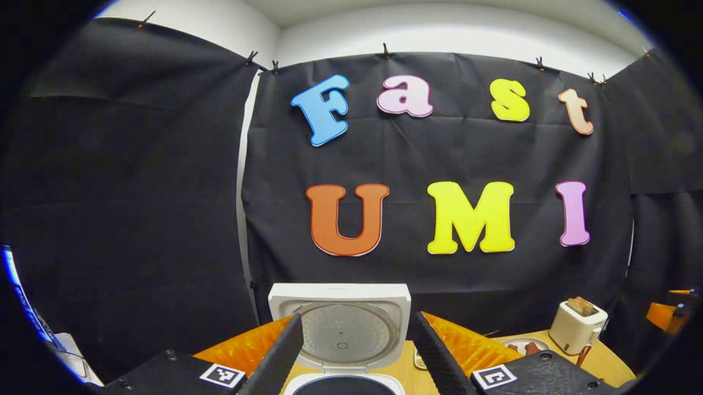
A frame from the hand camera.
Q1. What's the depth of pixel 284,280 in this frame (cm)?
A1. Approximately 88.9 cm

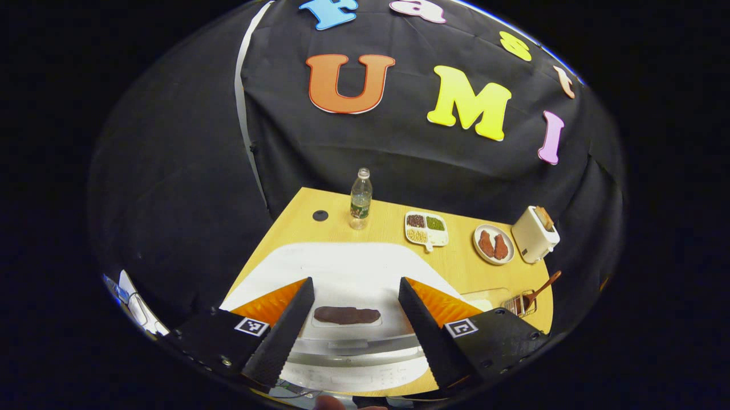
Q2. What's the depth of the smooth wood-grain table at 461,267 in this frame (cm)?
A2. Approximately 44.0 cm

